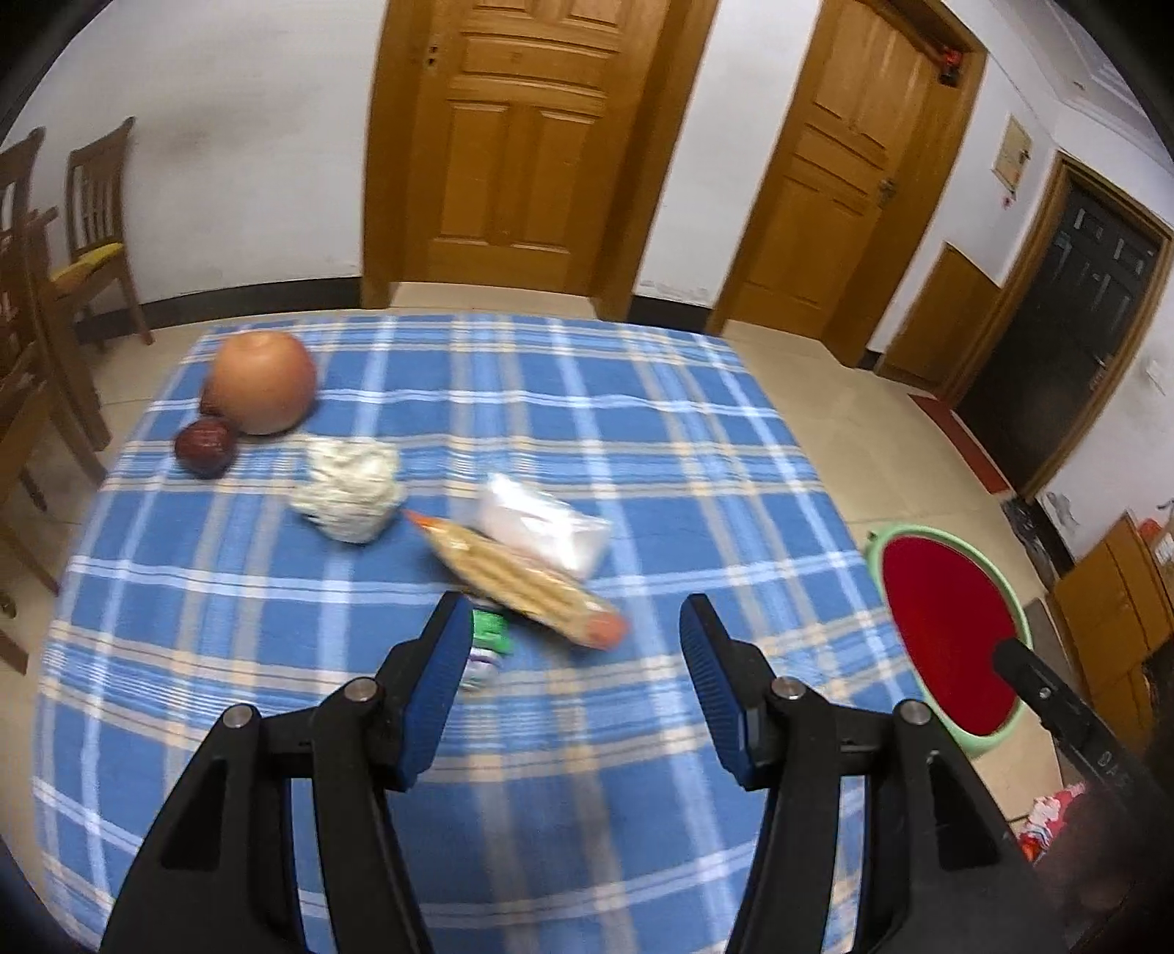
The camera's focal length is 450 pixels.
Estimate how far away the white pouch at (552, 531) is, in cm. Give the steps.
Actual size ≈ 6.6 cm
Opposite edges: (479, 497), (603, 556)
Size in pixels = √((603 - 479)² + (556 - 497)²) = 137 px
Depth = focal length · actual size / size in pixels = 450 · 6.6 / 137 = 21.7 cm
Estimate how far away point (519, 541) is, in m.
0.211
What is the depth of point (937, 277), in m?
1.575
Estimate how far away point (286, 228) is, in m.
1.072
